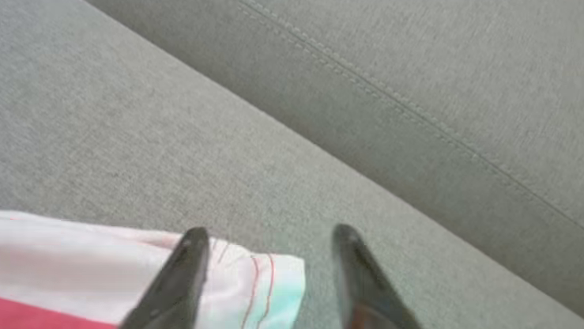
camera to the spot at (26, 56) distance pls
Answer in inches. 6.7 inches
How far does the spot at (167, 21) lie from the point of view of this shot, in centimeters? 30.5 centimeters
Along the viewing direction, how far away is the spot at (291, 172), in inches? 7.7 inches
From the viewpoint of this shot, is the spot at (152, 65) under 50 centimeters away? yes
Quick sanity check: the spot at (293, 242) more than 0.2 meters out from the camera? no
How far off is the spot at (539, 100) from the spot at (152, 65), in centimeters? 27.8 centimeters
